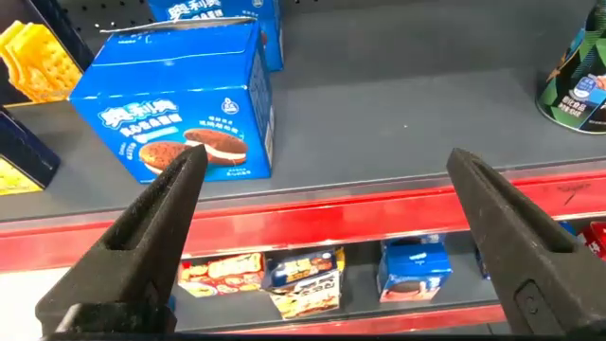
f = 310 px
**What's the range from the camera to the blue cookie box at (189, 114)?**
19.3 centimetres.

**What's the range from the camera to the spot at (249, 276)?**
53.0 centimetres.

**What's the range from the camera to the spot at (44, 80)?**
31.0 centimetres.

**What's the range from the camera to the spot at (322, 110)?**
28.6 centimetres.

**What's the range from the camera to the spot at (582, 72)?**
22.5 centimetres.

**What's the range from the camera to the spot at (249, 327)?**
55.0 centimetres.

